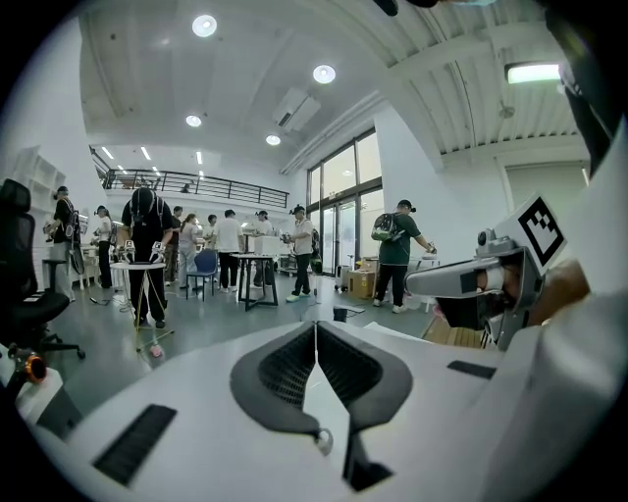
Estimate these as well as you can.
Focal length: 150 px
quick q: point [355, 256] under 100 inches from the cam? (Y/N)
N
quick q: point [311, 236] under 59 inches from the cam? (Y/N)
N
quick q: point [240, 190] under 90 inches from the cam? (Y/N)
N
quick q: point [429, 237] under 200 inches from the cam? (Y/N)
Y
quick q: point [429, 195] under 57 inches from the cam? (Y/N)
N
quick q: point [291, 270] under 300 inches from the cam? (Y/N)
Y
